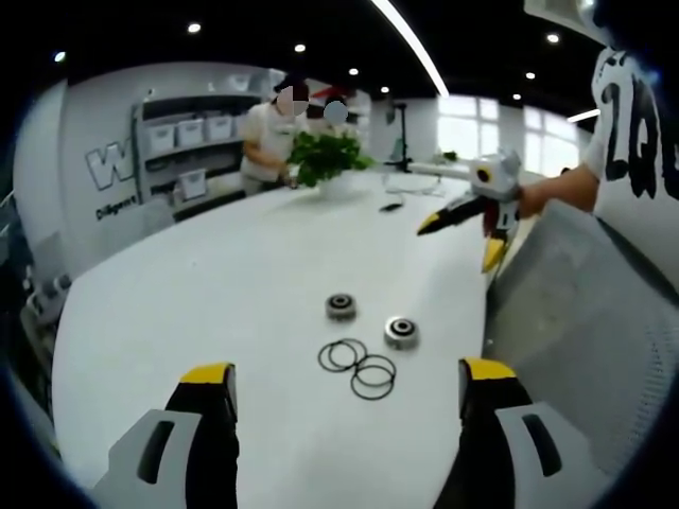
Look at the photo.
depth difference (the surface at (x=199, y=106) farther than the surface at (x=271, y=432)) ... 59.3 inches
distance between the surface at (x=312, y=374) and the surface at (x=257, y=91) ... 116.7 inches
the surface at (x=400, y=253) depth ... 18.1 inches
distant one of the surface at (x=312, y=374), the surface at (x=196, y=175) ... the surface at (x=196, y=175)
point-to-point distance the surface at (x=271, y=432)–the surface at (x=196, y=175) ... 98.4 inches
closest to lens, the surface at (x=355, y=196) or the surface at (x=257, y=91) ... the surface at (x=355, y=196)
